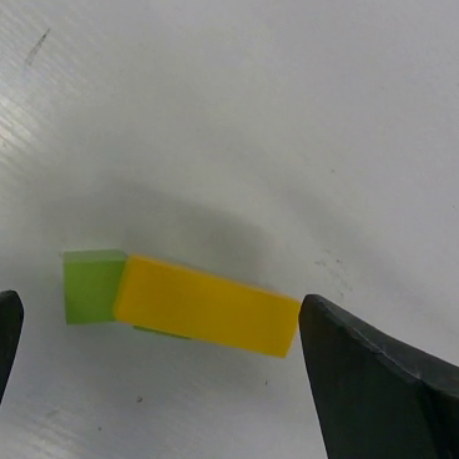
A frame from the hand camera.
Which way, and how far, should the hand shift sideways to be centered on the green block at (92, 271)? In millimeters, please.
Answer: Approximately 27mm to the left.
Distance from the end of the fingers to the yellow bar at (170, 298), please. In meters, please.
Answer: About 0.040m from the yellow bar at (170, 298).
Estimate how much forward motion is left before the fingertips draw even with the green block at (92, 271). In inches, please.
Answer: 1.3in from the fingertips.
